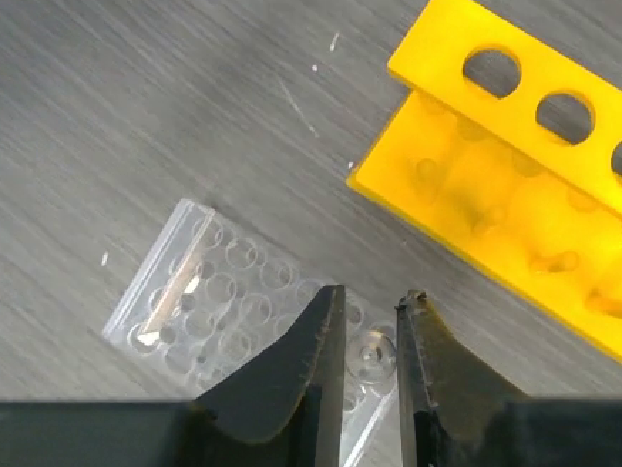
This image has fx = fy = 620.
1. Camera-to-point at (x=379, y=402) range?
The range from the camera to the point at (x=379, y=402) is 0.286 m.
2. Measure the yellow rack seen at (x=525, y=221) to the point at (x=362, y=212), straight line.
The yellow rack seen at (x=525, y=221) and the point at (x=362, y=212) sit about 0.082 m from each other.
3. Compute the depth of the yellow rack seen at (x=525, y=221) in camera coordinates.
The camera is separated from the yellow rack seen at (x=525, y=221) by 0.287 m.
